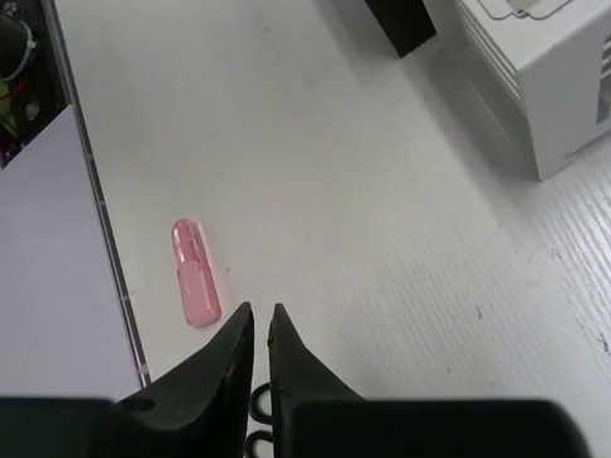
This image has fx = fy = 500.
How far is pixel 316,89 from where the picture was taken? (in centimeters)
36.1cm

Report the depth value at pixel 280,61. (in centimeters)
38.1cm

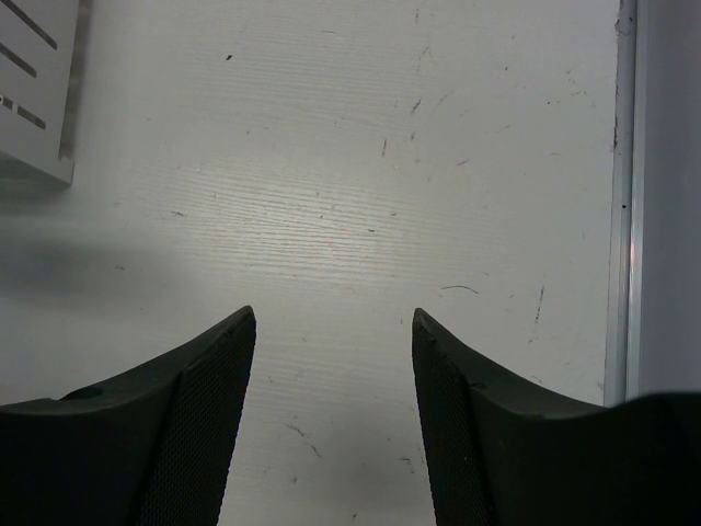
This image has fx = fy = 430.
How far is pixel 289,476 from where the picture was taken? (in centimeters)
31.6cm

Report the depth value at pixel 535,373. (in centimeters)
32.7cm

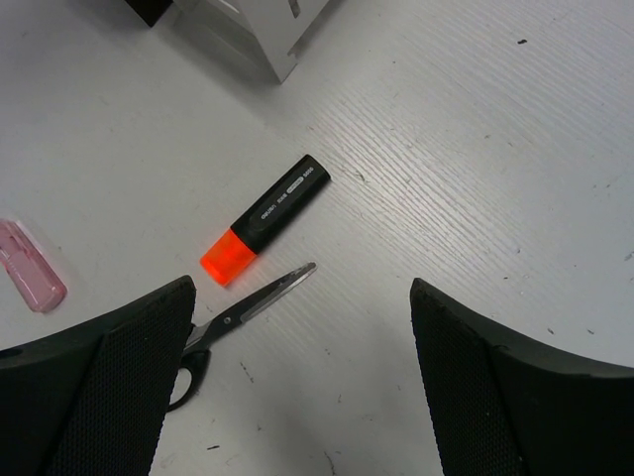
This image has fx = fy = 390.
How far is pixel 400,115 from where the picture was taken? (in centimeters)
26.3cm

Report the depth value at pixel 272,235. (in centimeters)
25.9cm

